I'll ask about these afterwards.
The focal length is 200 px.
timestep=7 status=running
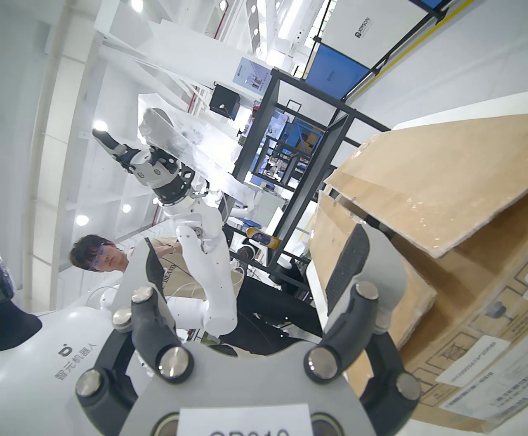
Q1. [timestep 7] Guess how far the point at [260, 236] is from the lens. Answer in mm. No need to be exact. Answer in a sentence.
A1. The estimated depth of the point at [260, 236] from the camera is 1047 mm.

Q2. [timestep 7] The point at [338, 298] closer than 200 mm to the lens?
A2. yes

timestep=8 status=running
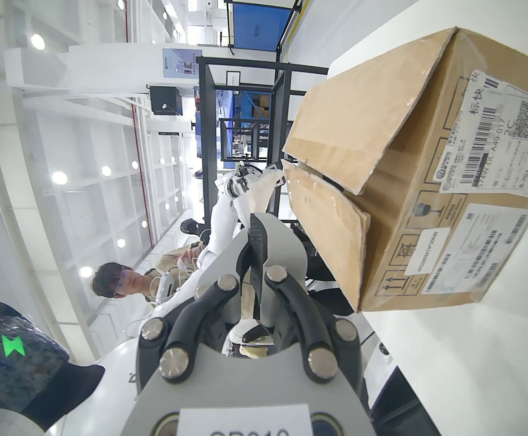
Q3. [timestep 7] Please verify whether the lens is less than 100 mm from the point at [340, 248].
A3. no

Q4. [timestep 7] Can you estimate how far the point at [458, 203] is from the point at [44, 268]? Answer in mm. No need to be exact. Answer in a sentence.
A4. The segment joining the point at [44, 268] and the point at [458, 203] has a length of 4071 mm.

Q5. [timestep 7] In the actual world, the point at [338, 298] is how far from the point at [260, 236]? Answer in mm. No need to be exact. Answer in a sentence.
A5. The straight-line distance between the point at [338, 298] and the point at [260, 236] is 974 mm.

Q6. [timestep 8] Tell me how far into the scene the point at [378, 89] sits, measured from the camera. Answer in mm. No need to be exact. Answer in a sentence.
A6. Relative to the camera, the point at [378, 89] sits at a depth of 153 mm.

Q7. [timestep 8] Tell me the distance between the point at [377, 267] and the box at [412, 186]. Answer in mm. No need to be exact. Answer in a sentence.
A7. The distance of the point at [377, 267] from the box at [412, 186] is about 79 mm.

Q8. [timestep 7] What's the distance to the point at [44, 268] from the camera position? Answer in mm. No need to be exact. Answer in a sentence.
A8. The point at [44, 268] has a depth from the camera of 2571 mm.

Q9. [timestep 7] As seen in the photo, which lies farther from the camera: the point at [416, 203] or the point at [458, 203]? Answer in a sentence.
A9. In terms of distance to the camera, between the point at [416, 203] and the point at [458, 203] the larger belongs to the point at [416, 203].

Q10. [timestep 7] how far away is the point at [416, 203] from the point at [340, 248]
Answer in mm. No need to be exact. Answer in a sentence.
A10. A string stretched from the point at [340, 248] to the point at [416, 203] would measure 122 mm.

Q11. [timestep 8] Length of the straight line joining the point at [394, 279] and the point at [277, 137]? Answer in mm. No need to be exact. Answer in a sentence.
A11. The actual distance between the point at [394, 279] and the point at [277, 137] is close to 912 mm.

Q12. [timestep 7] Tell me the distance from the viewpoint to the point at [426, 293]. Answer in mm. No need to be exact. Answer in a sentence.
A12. Relative to the camera, the point at [426, 293] sits at a depth of 111 mm.

